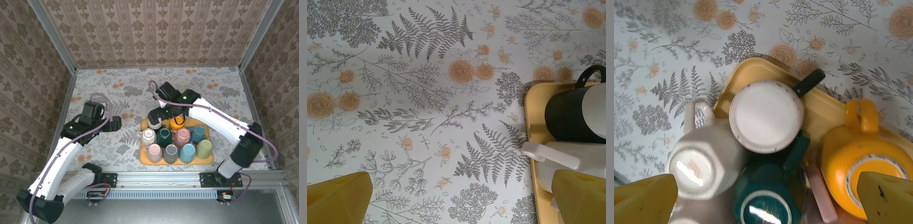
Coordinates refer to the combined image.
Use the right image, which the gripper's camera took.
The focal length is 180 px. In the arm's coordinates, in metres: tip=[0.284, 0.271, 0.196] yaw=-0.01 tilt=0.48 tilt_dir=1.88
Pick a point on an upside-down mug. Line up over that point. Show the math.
Upside-down mug: pixel (765, 115)
Going straight down, the gripper lands at: (779, 151)
Offset right in the picture ~ -0.012 m
Offset up in the picture ~ 0.034 m
Picture right, in the arm's axes = (cos(yaw), sin(yaw)) = (cos(-0.01), sin(-0.01)) = (1.000, -0.010)
Picture up, in the arm's axes = (-sin(yaw), cos(yaw)) = (0.010, 1.000)
Move = offset right * picture right + offset up * picture up = -0.012 * (1.000, -0.010) + 0.034 * (0.010, 1.000) = (-0.012, 0.034) m
Target = tip + move = (0.284, 0.271) + (-0.012, 0.034) = (0.272, 0.305) m
Length of the move = sqrt((-0.012)**2 + 0.034**2) = 0.036 m
Lined up to begin with (within 0.02 m)? 0.036 >= 0.02, so no
